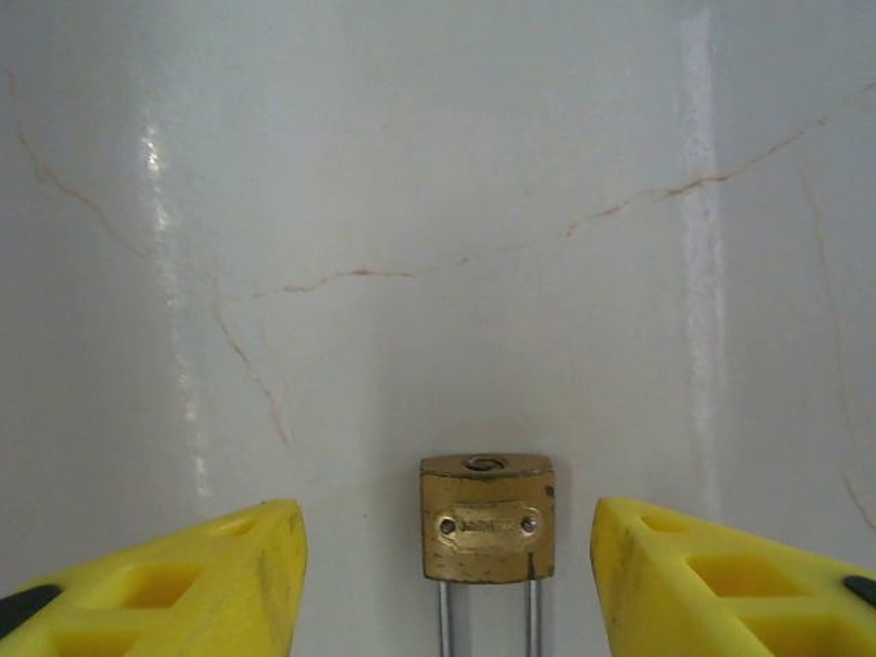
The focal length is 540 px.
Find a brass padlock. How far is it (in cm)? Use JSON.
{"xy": [485, 503], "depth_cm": 11.6}
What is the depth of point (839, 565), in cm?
6.7
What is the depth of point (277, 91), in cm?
11.8
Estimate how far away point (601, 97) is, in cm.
11.7
